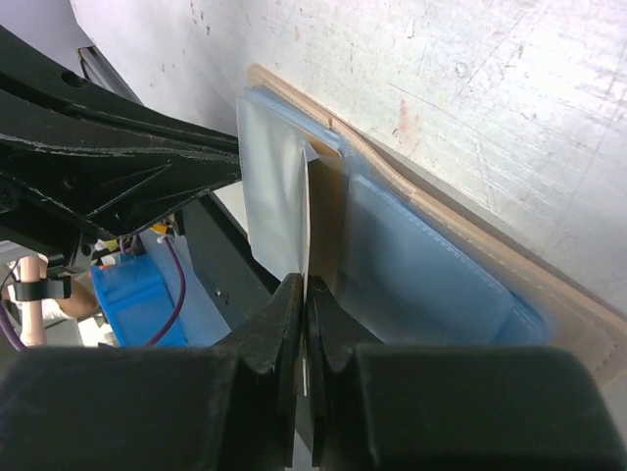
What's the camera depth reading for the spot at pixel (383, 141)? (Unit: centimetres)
11.5 cm
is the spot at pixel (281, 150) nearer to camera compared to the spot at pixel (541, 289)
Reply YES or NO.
NO
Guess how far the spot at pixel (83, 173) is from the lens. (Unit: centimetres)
17.2 cm
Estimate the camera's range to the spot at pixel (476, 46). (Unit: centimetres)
8.1 cm
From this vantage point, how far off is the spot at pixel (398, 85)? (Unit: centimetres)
10.2 cm
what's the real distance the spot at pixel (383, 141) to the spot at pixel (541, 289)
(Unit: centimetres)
5.8 cm
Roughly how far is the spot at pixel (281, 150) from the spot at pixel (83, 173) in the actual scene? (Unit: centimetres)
9.1 cm
